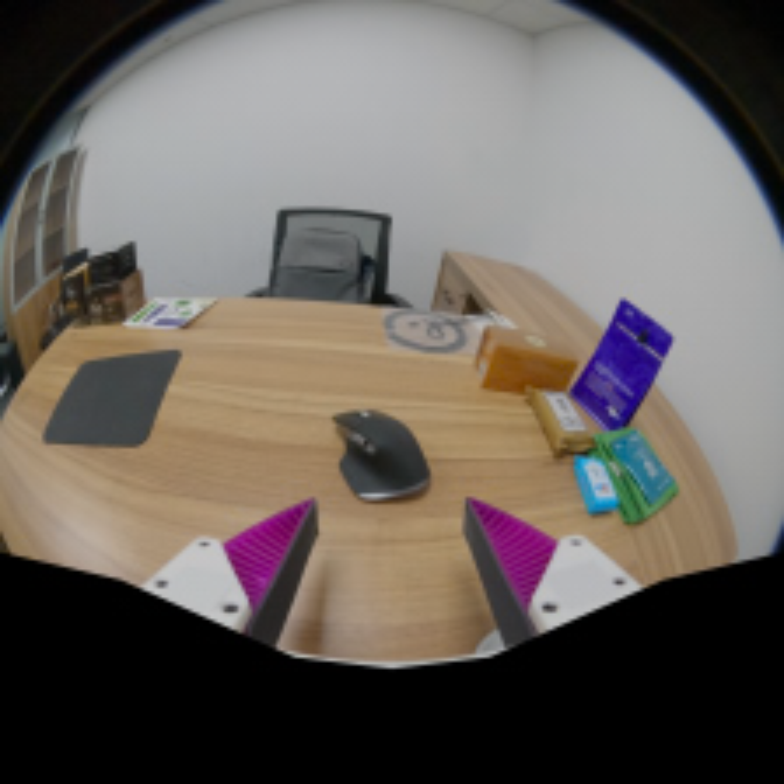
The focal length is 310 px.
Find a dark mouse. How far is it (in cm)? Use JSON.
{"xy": [383, 460], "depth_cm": 27.3}
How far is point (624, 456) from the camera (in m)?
0.326
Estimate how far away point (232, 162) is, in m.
1.129
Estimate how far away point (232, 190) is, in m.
1.239
